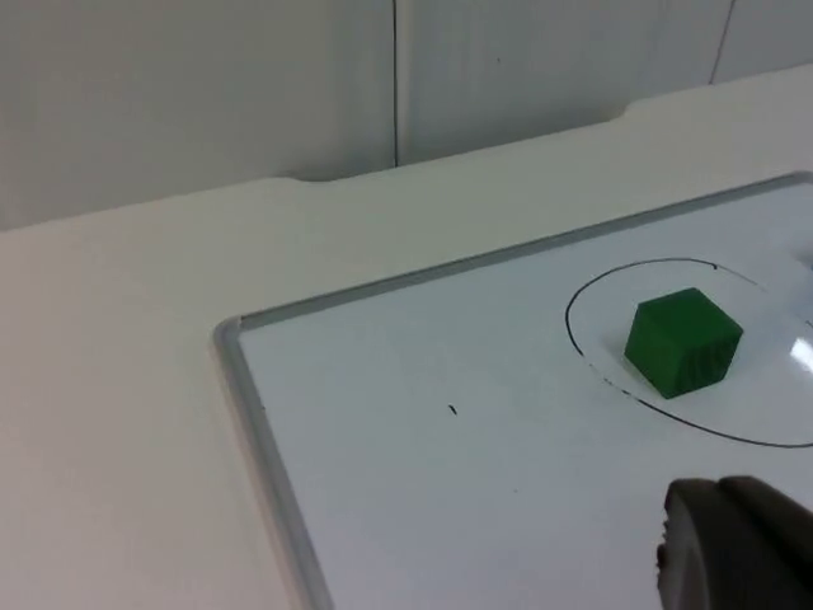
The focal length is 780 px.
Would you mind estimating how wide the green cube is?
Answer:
About 0.077 m.
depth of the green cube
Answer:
About 0.511 m.
